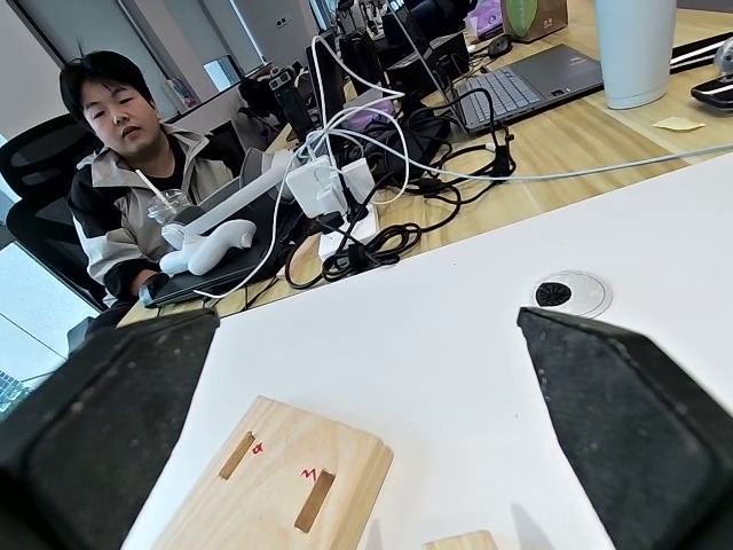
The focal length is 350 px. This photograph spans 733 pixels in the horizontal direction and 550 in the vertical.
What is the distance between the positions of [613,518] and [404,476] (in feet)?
0.639

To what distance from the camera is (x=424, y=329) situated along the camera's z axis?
1.072 feet

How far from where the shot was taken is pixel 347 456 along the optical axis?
0.764 ft

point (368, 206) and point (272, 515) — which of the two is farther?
point (368, 206)

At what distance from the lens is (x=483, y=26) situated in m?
1.167

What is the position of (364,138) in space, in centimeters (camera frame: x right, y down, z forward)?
(-0.2, -24.6, 54.2)

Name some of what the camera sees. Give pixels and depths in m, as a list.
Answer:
- seat board (276, 492): 0.233 m

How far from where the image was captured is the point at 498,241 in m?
0.372

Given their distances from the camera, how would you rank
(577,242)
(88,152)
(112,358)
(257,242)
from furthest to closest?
1. (88,152)
2. (257,242)
3. (577,242)
4. (112,358)

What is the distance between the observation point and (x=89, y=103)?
33.97 inches

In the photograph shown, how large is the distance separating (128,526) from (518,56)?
114.0cm

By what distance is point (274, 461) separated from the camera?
0.824 feet

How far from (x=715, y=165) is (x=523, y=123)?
12.17 inches

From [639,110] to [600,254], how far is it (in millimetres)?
303

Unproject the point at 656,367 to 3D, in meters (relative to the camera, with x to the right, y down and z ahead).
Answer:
(0.048, 0.012, 0.057)

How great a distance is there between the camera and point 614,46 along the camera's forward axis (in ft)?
1.438

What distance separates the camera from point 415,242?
44.5cm

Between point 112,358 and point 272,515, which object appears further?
point 272,515
